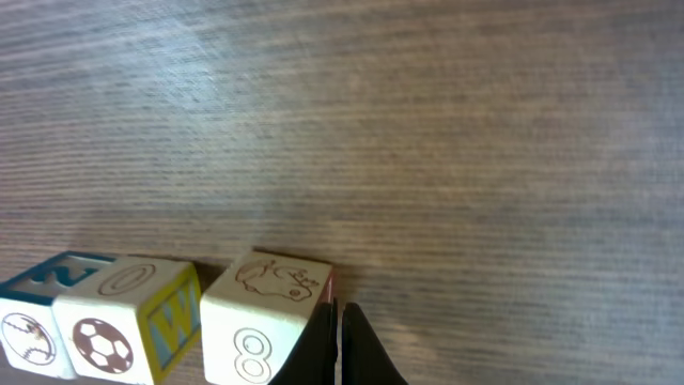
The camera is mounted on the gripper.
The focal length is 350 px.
how far the surface at (679,253) from the surface at (57,154)
19.5 centimeters
how far between the surface at (190,125) and the surface at (487,241)
9.6 centimeters
Which has more distance from the camera: the surface at (487,241) or the surface at (57,154)?
the surface at (57,154)
What is the distance between the camera and the surface at (679,253)?
9.0 centimeters
If I drew a straight line from the surface at (416,160) to the surface at (648,90), how long would it be?
5.6 centimeters
What's the camera-distance offset of the surface at (190,125) beyond the surface at (648,90)?
2.8 centimeters
Give me the depth of the surface at (351,216).
10.7 centimeters
